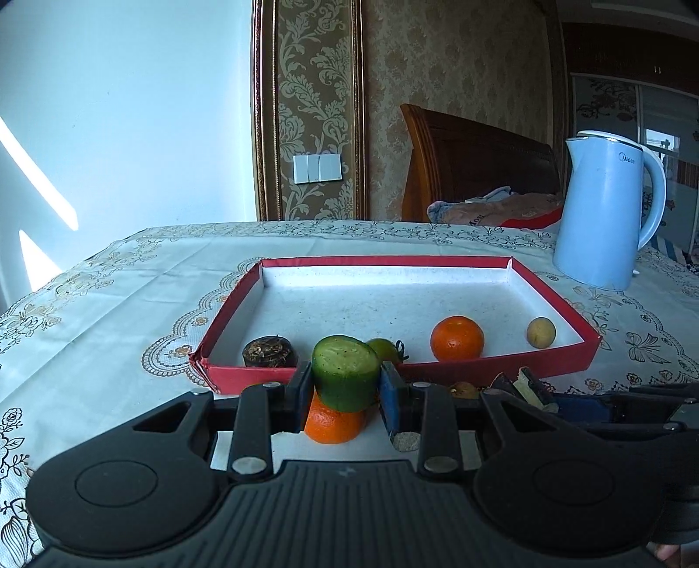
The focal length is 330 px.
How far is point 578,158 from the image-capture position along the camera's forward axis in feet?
1.22

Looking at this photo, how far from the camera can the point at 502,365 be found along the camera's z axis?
0.21 metres

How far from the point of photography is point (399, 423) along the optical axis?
3.93 inches

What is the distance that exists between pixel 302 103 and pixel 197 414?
1.02 metres

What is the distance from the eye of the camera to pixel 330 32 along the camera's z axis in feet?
2.75

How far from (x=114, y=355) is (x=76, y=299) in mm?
208

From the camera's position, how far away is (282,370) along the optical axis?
20.1 centimetres

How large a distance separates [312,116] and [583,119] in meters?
3.27

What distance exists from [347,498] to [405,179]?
4.549ft

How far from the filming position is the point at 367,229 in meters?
0.63

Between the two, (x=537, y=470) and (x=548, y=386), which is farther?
(x=548, y=386)

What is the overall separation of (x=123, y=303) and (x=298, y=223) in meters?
0.41

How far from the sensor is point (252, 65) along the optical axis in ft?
2.45

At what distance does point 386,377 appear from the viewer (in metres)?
0.12

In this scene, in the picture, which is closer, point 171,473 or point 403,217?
point 171,473

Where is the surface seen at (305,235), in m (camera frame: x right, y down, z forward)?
(-0.076, -0.103, 0.603)

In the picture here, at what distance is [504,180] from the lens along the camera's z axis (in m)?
1.59

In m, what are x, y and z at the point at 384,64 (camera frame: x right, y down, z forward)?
(0.152, -0.889, 1.058)

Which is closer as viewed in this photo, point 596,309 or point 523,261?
point 596,309

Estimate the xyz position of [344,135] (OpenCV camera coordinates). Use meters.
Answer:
(-0.004, -0.523, 1.020)

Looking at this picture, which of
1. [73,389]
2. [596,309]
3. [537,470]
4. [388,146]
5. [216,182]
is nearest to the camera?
[537,470]

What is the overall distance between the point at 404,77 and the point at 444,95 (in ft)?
0.90

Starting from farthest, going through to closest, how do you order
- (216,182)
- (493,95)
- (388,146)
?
(493,95)
(388,146)
(216,182)
